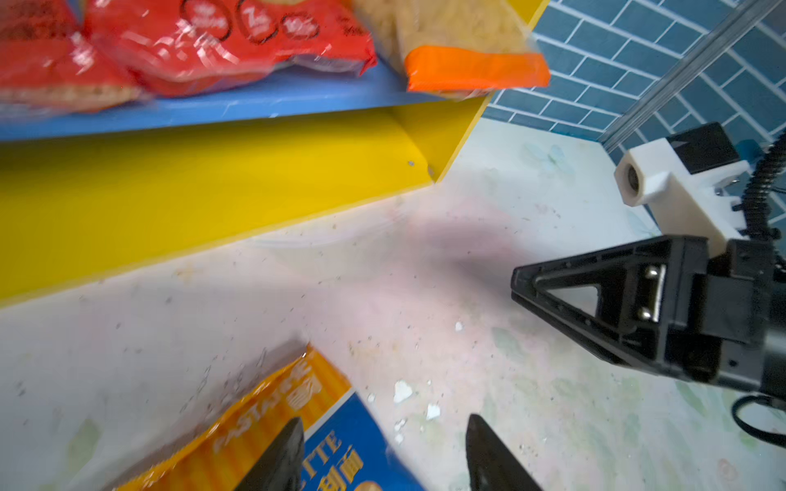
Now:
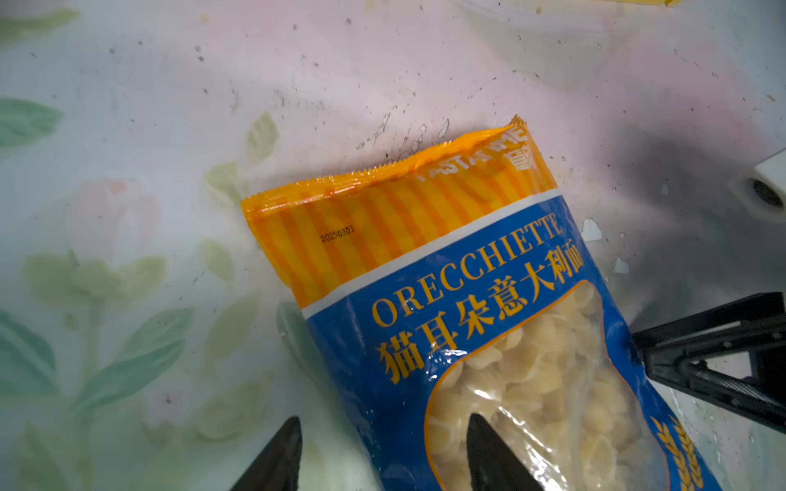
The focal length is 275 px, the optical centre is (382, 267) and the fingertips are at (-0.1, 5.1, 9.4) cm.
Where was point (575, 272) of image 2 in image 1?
[350, 483]
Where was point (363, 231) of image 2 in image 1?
out of view
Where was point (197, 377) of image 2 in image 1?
out of view
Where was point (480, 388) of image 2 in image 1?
out of view
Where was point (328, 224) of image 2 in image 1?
out of view
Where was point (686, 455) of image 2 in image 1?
out of view
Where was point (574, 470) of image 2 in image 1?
out of view
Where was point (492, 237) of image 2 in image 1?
out of view
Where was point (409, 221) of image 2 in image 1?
out of view
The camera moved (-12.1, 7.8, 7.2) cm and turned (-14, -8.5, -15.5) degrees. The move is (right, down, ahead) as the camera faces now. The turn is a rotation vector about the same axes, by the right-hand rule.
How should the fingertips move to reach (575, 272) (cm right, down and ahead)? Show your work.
In image 1: (350, 483)
Lens distortion: small
With the camera's turn undone = (350, 483) rotated by (14, 8.5, 15.5) degrees = (352, 380)
Disparity in x = 352 − 575 = -223 px
Pixels from centre = 352 − 382 = -30 px
Depth = (focal length × move right − pixels from centre × move ahead) / disparity = (275 × (-12.1) − (-30) × 7.2) / (-223) = (-3327.5 − (-216)) / (-223) = -3111.5 / (-223) = 14.0 cm
Right of the camera = (x − centre x) × depth / focal length = (575 − 382) × 14.0 / 275 = 9.8 cm
Down from the camera = (y − centre y) × depth / focal length = (272 − 267) × 14.0 / 275 = 0.3 cm
Offset = (right, down, depth) − fingertips = (9.8, 0.3, 14.0) − (-0.1, 5.1, 9.4) = (9.9, -4.8, 4.6) cm
Would closing now pinch that exact spot? no
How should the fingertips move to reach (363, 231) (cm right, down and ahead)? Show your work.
In image 1: out of view, so can't triangulate
Estimated depth ≈ 13.0 cm
Right of the camera = (x − centre x) × depth / focal length = (363 − 382) × 13.0 / 275 = -0.9 cm
Down from the camera = (y − centre y) × depth / focal length = (231 − 267) × 13.0 / 275 = -1.7 cm
Offset = (right, down, depth) − fingertips = (-0.9, -1.7, 13.0) − (-0.1, 5.1, 9.4) = (-0.8, -6.8, 3.6) cm
Would closing now pinch that exact spot? no
